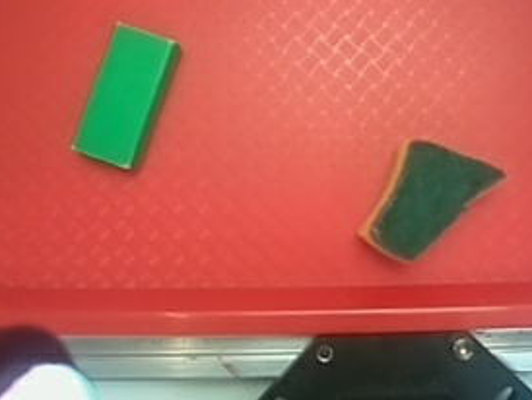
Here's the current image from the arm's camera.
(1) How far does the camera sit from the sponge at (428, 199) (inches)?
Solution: Approximately 10.7 inches.
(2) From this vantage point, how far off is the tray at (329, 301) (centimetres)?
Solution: Close to 28.6 centimetres.
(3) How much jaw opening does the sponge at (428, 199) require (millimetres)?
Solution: Something like 34 millimetres.
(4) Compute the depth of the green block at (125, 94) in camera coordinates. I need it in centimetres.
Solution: I'd say 28.8 centimetres.
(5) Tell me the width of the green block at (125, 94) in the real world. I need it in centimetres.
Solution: I'd put it at 3.1 centimetres.
